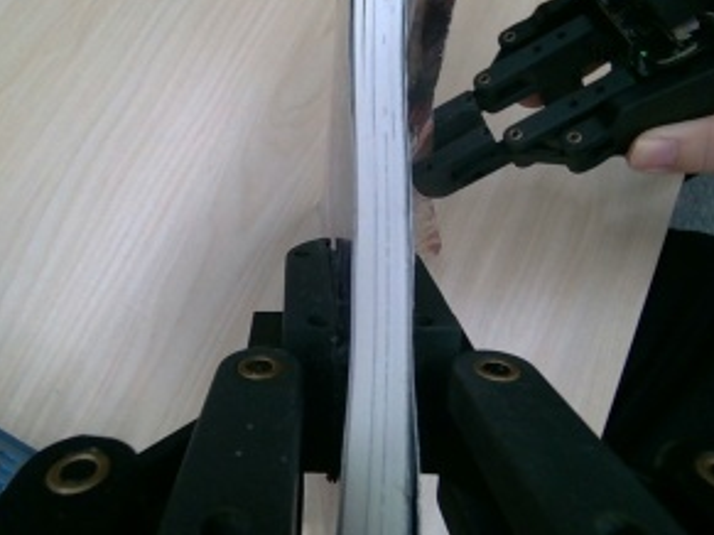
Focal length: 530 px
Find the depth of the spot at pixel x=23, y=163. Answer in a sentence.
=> The camera is separated from the spot at pixel x=23, y=163 by 0.330 m.
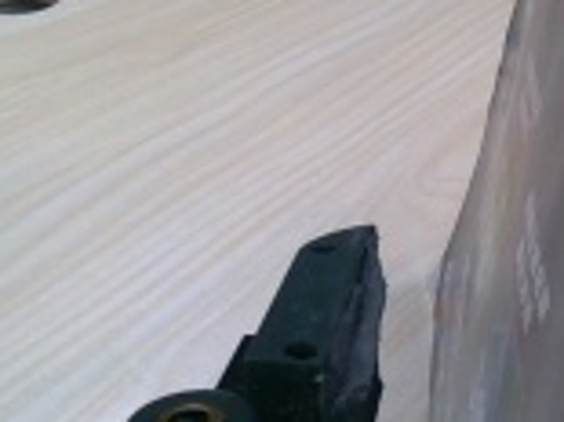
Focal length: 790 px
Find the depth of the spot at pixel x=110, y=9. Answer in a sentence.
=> The camera is separated from the spot at pixel x=110, y=9 by 0.464 m.
